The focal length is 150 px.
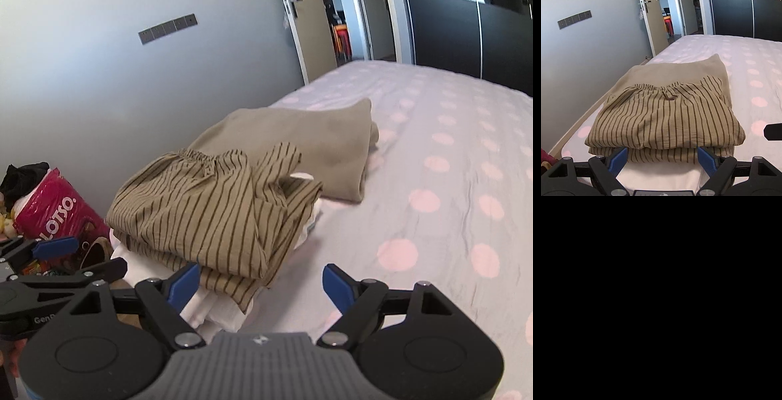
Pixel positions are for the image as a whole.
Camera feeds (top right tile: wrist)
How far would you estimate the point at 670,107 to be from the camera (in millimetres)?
284

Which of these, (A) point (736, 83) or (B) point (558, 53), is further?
(B) point (558, 53)

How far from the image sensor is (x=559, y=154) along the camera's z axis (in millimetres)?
1060

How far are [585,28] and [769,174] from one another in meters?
1.68

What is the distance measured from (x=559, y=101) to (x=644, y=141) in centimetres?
127.6

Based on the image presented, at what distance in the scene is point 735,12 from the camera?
2.01 metres

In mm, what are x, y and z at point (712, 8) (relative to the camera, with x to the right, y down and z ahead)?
(885, -1629, 2199)

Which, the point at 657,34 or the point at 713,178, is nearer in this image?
the point at 713,178

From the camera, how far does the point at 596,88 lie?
5.045 ft

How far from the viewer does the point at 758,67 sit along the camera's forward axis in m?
0.78

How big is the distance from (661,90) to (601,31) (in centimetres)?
151.4

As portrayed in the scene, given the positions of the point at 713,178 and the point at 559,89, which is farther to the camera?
the point at 559,89

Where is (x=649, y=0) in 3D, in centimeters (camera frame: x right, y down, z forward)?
(-20.6, -155.5, 199.6)

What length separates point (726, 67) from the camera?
832 millimetres

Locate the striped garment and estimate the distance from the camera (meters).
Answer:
[662, 116], 0.268 meters

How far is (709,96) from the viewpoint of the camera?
0.987 ft

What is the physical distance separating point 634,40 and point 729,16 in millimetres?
1675

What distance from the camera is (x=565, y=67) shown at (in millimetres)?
1155

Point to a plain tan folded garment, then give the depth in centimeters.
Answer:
[673,71], 65.4 centimeters
